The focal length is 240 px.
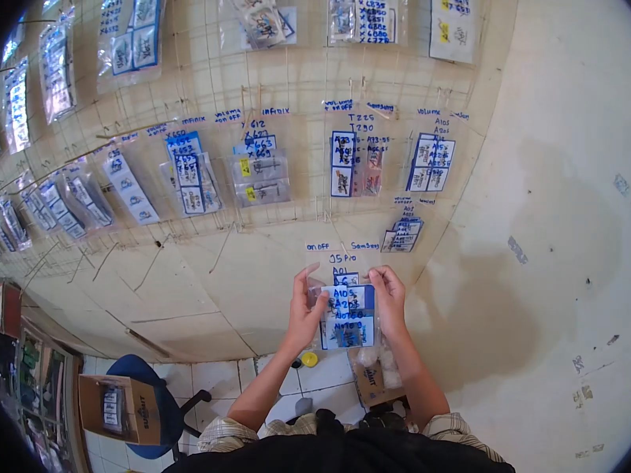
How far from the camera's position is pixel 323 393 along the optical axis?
3.616 ft

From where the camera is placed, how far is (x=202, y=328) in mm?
877

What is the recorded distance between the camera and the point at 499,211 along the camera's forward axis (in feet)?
1.469

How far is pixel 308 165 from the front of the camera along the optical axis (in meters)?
0.449

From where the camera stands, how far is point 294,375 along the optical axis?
3.839 ft

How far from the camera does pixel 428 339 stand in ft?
2.695

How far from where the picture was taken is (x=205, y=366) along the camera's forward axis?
116.8 cm

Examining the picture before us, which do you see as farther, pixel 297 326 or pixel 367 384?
pixel 367 384

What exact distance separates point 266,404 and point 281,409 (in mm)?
949

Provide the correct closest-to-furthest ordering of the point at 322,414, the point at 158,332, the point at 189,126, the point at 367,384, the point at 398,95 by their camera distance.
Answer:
1. the point at 189,126
2. the point at 398,95
3. the point at 322,414
4. the point at 158,332
5. the point at 367,384

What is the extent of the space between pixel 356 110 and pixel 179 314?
2.795ft

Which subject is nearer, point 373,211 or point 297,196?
point 297,196

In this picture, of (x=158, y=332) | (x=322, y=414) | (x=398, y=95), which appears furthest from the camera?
(x=158, y=332)

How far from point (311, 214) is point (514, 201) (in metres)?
0.467

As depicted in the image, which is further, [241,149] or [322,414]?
[322,414]

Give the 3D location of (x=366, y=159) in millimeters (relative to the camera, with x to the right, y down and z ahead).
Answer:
(92, -140, 419)

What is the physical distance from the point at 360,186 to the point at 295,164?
0.442ft

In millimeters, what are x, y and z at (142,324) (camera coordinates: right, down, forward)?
(-705, 362, 747)

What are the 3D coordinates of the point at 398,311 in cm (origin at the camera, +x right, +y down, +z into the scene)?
(13.0, 12.0, 35.4)

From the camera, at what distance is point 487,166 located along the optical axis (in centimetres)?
45.5

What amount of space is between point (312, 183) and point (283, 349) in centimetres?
31.8

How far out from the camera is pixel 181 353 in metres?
1.043

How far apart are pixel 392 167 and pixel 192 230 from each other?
1.532 ft
